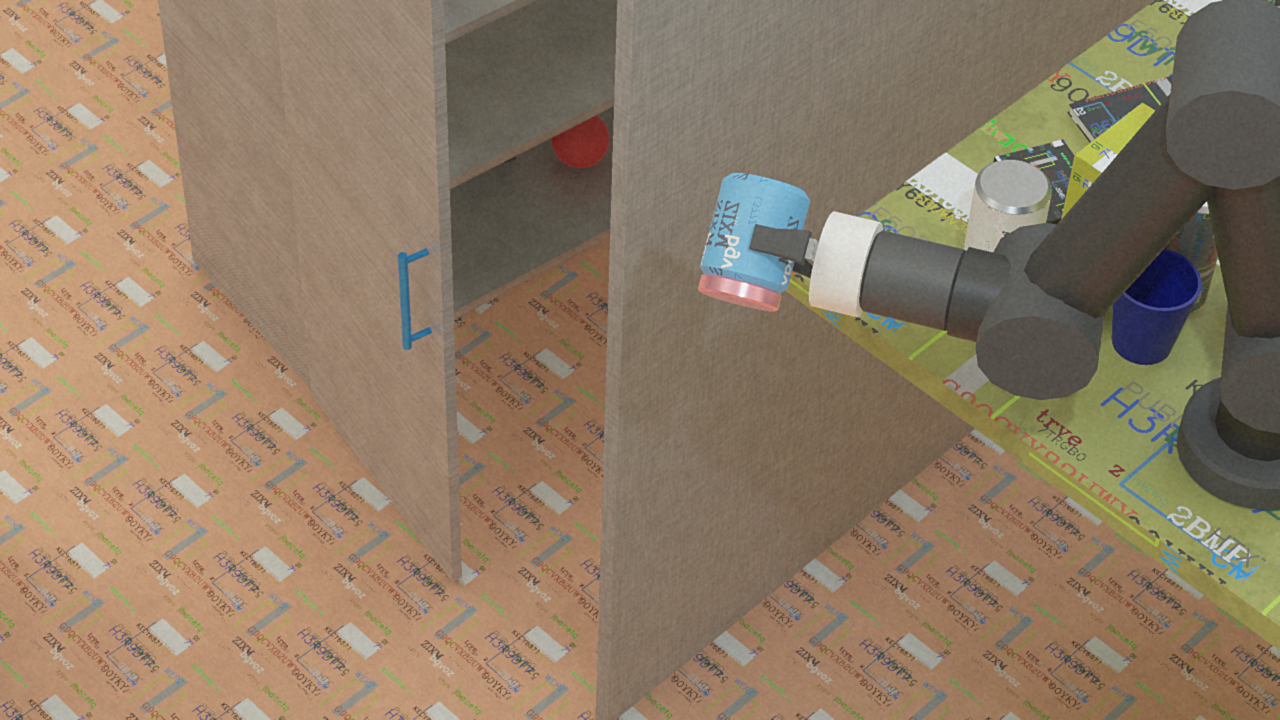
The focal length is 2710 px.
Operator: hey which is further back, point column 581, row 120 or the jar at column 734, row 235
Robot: point column 581, row 120
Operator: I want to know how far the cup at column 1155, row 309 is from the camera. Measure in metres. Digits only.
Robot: 2.3
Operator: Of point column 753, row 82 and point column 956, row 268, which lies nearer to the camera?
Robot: point column 956, row 268
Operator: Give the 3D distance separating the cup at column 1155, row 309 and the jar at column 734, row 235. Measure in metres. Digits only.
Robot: 0.4
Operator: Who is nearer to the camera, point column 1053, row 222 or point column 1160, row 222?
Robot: point column 1160, row 222
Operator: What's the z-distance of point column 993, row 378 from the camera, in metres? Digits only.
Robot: 2.2
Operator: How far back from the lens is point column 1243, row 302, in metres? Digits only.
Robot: 2.1
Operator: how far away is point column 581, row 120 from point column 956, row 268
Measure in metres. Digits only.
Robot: 1.4
